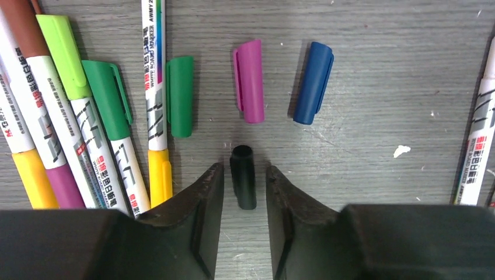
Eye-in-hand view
**Question:** I want to know how far the loose black pen cap at x=243, y=178 is from the camera. (in cm)
**Answer:** 14.2 cm

**Question:** whats closer to the camera the point at x=61, y=89 or the point at x=469, y=198
**Answer:** the point at x=61, y=89

**Question:** The point at x=184, y=114 — depth, in cm?
**Answer:** 13.2 cm

